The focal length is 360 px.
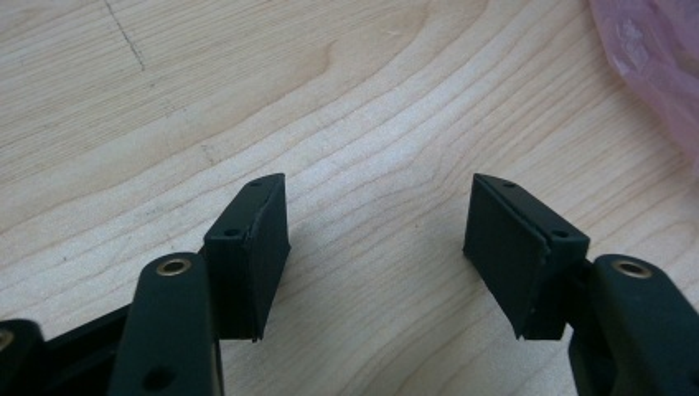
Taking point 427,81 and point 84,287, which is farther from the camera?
point 427,81

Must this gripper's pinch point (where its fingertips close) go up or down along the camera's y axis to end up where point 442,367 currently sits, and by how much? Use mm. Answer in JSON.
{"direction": "down", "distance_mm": 37}

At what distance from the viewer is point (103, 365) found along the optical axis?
0.06m

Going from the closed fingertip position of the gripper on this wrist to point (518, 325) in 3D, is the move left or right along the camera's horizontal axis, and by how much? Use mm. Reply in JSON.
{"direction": "right", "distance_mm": 25}

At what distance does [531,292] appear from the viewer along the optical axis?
0.228 ft

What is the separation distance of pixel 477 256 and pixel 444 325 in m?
0.02

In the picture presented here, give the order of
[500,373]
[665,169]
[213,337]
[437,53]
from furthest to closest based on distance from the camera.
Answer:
[437,53], [665,169], [500,373], [213,337]

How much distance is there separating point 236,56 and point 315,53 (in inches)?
1.29

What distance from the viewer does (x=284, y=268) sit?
10.5 cm

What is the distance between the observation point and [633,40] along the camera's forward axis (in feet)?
0.50

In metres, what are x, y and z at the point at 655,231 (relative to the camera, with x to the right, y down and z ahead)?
(0.096, 0.010, 0.111)

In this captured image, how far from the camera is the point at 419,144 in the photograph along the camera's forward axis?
127 mm

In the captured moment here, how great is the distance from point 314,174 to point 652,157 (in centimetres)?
11.8

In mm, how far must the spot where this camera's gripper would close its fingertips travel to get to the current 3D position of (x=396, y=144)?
30

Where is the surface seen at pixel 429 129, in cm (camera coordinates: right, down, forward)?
(2.9, -2.5, 13.0)

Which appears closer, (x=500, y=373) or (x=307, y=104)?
(x=500, y=373)

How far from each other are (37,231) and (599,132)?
192 millimetres

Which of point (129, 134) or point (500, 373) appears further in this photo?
point (129, 134)

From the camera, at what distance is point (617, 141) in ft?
0.42

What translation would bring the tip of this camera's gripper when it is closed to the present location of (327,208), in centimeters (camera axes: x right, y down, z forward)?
(-1.7, -0.4, 0.1)

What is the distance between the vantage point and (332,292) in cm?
10.2

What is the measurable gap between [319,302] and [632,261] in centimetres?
7.2

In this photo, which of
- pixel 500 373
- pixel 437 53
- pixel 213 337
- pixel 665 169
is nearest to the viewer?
pixel 213 337

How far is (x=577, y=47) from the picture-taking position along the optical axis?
15.1cm

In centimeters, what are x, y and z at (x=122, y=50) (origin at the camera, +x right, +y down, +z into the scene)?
(-9.6, -6.2, 15.0)

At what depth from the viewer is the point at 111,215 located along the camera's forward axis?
0.372ft

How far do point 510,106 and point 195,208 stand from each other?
0.389ft
